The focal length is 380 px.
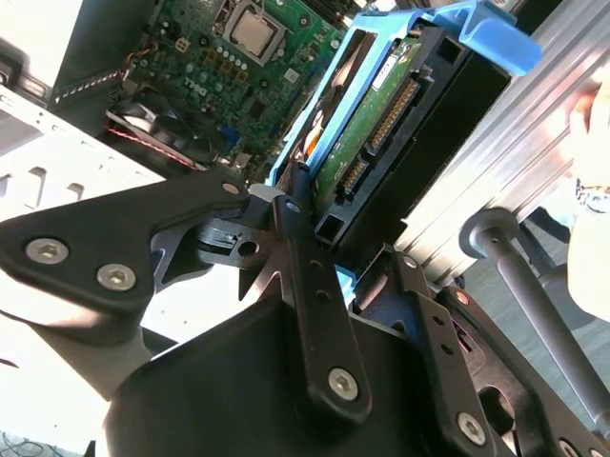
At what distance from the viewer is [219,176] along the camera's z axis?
112 millimetres

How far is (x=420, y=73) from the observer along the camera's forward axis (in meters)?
0.11

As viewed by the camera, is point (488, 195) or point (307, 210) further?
point (488, 195)

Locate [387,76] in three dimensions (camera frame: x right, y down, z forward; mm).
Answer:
(27, -49, 123)

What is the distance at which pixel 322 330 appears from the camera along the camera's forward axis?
0.07m

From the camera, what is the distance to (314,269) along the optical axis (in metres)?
0.09

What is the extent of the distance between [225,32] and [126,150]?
0.17 m

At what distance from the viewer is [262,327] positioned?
77mm

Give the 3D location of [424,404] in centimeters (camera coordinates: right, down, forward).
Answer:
(2.4, 3.6, 7.5)

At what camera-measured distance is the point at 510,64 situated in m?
0.10

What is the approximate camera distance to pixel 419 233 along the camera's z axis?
532mm

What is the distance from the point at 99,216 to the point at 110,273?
1.7 cm

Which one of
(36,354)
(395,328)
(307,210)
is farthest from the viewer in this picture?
(307,210)

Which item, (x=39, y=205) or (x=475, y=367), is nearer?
(x=475, y=367)

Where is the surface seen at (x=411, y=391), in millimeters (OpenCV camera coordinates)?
(23, 35, 80)

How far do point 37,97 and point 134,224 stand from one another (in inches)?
10.84

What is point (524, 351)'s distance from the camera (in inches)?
75.33

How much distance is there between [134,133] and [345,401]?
11.25 inches

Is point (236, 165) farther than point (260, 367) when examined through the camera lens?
Yes

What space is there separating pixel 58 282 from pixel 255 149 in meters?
0.40

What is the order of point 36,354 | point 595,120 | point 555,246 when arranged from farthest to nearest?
point 555,246
point 595,120
point 36,354

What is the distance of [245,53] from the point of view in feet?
1.27

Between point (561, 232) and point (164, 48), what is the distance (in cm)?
87.6
